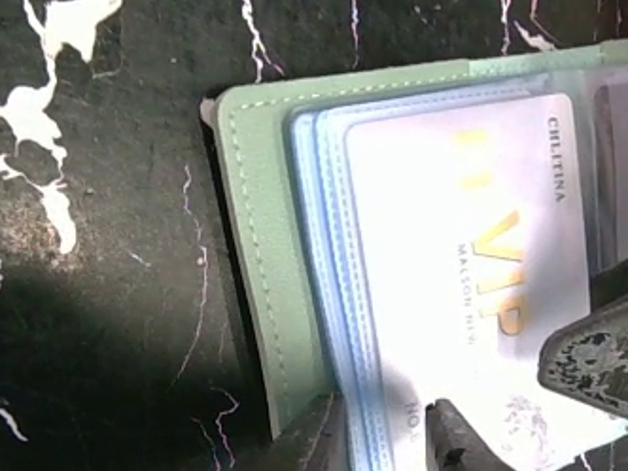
Q1. Please report the distance between the lens and the point at (436, 451). I need it in mm.
A1. Roughly 124 mm.

Q2. Determine the distance from the point at (258, 367) to the point at (481, 154). I need it in mm.
A2. Roughly 64 mm.

Q3. From the camera, how far is the point at (258, 367)? I need it in mm.
A3. Roughly 144 mm.

Q4. What distance separates the point at (481, 154) from the camera? I need it in mm.
A4. Roughly 155 mm.

Q5. Looking at this photo, is the point at (118, 286) farther from the camera than the point at (371, 0)?
A5. No.

